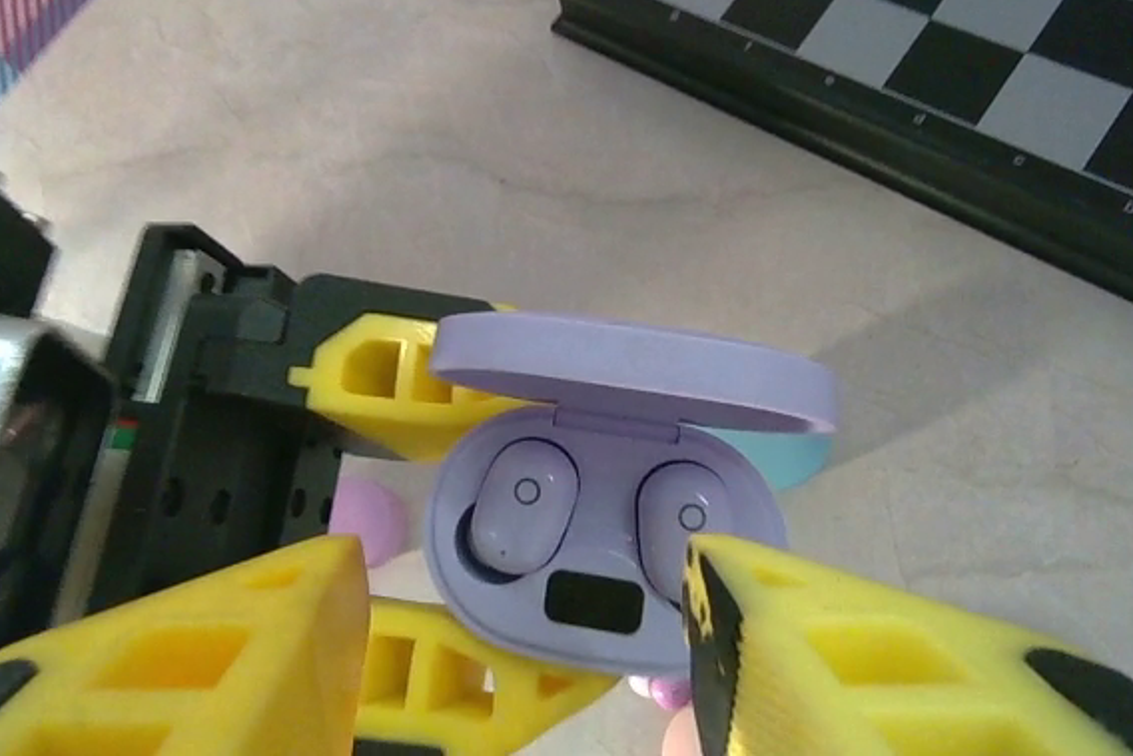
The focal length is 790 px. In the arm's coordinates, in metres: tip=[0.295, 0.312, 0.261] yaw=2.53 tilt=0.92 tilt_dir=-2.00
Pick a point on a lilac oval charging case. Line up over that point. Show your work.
Lilac oval charging case: pixel (567, 505)
Spot straight below the gripper: (577, 593)
Error right in the picture ~ 0.000 m
Error up in the picture ~ 0.012 m
Picture right, in the arm's axes = (cos(yaw), sin(yaw)) = (cos(2.53), sin(2.53)) = (-0.819, 0.574)
Picture up, in the arm's axes = (-sin(yaw), cos(yaw)) = (-0.574, -0.819)
Move = error right * picture right + error up * picture up = 0.000 * (-0.819, 0.574) + 0.012 * (-0.574, -0.819) = (-0.007, -0.010) m
New position = tip + move = (0.295, 0.312) + (-0.007, -0.010) = (0.288, 0.302) m
Length of the move = sqrt((-0.007)**2 + (-0.010)**2) = 0.012 m
Lined up already (within 0.02 m)? 0.012 < 0.02, so yes
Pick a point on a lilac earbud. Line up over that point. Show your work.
Lilac earbud: pixel (523, 515)
Spot straight below the gripper: (577, 593)
Error right in the picture ~ -0.007 m
Error up in the picture ~ 0.011 m
Picture right, in the arm's axes = (cos(yaw), sin(yaw)) = (cos(2.53), sin(2.53)) = (-0.819, 0.574)
Picture up, in the arm's axes = (-sin(yaw), cos(yaw)) = (-0.574, -0.819)
Move = error right * picture right + error up * picture up = -0.007 * (-0.819, 0.574) + 0.011 * (-0.574, -0.819) = (-0.001, -0.013) m
New position = tip + move = (0.295, 0.312) + (-0.001, -0.013) = (0.294, 0.299) m
Length of the move = sqrt((-0.001)**2 + (-0.013)**2) = 0.013 m
Lined up already (within 0.02 m)? 0.013 < 0.02, so yes
